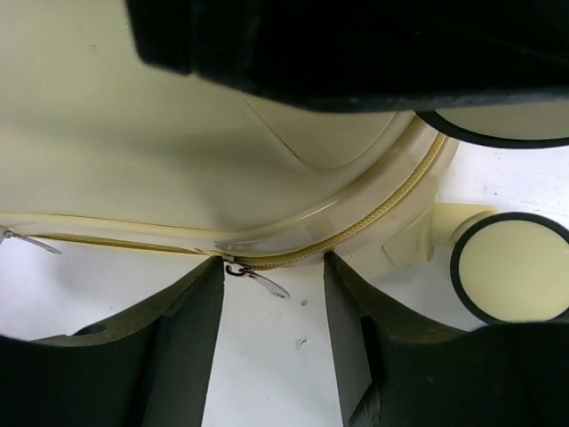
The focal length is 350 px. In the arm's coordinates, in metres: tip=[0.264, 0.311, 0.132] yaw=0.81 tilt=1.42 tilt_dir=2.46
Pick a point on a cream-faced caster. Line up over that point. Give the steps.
Cream-faced caster: at (511, 271)
Going straight down, the gripper lands at: (274, 261)
Offset right in the picture ≈ 0.088 m
Offset up in the picture ≈ -0.002 m
Picture right, in the arm's axes = (cos(yaw), sin(yaw)) = (cos(0.81), sin(0.81)) = (0.689, 0.724)
Picture up, in the arm's axes = (-sin(yaw), cos(yaw)) = (-0.724, 0.689)
Move = offset right · picture right + offset up · picture up = 0.088 · (0.689, 0.724) + (-0.002) · (-0.724, 0.689) = (0.062, 0.062) m
Goal = tip + move = (0.264, 0.311) + (0.062, 0.062) = (0.326, 0.373) m
Length of the move = √(0.062² + 0.062²) = 0.088 m
Lined up already (within 0.02 m)? 0.088 ≥ 0.02, so no
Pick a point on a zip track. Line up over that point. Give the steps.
Zip track: at (388, 204)
Going straight down, the gripper lands at: (274, 261)
Offset right in the picture ≈ 0.052 m
Offset up in the picture ≈ 0.009 m
Picture right, in the arm's axes = (cos(yaw), sin(yaw)) = (cos(0.81), sin(0.81)) = (0.689, 0.724)
Picture up, in the arm's axes = (-sin(yaw), cos(yaw)) = (-0.724, 0.689)
Move = offset right · picture right + offset up · picture up = 0.052 · (0.689, 0.724) + 0.009 · (-0.724, 0.689) = (0.029, 0.044) m
Goal = tip + move = (0.264, 0.311) + (0.029, 0.044) = (0.293, 0.355) m
Length of the move = √(0.029² + 0.044²) = 0.053 m
Lined up already (within 0.02 m)? 0.053 ≥ 0.02, so no
